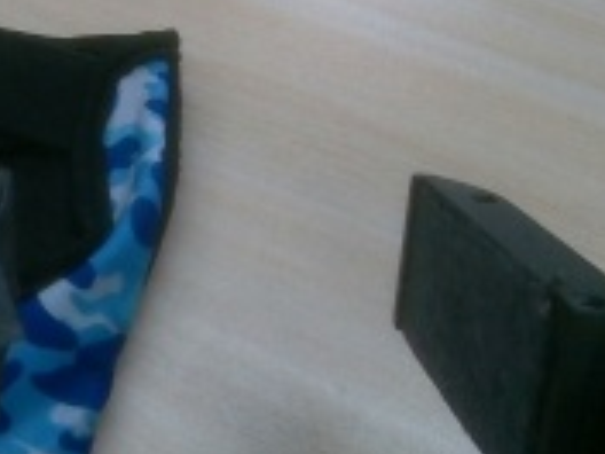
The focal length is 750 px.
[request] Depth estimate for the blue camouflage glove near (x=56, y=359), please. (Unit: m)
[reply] 0.128 m
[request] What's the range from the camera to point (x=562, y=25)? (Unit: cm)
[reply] 19.8 cm
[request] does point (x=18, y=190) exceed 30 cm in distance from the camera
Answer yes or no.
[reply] no
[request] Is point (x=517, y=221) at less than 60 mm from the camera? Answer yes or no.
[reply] no
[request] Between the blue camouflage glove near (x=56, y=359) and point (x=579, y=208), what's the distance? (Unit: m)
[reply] 0.113 m
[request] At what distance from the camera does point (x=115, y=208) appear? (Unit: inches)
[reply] 5.6 in
